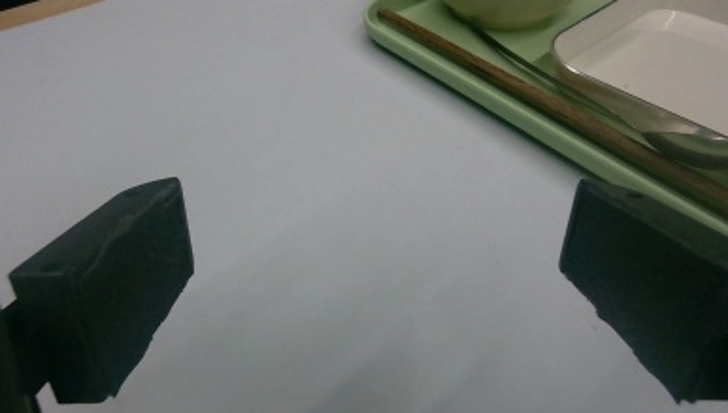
**I need to know which of the chopsticks seen at 538,93 and the spoon seen at 696,148 is farther from the camera. Answer in a sentence.**
As for the chopsticks seen at 538,93 and the spoon seen at 696,148, the farther away is the chopsticks.

**the depth at the dish seen at 678,59? Measure in cm. Answer in a sentence.**
Relative to the camera, the dish seen at 678,59 sits at a depth of 25 cm.

**Tell me: the point at 489,408 or the point at 387,293, which is nearer the camera? Answer in a sentence.**
Measured from the camera, the closer of the point at 489,408 and the point at 387,293 is the point at 489,408.

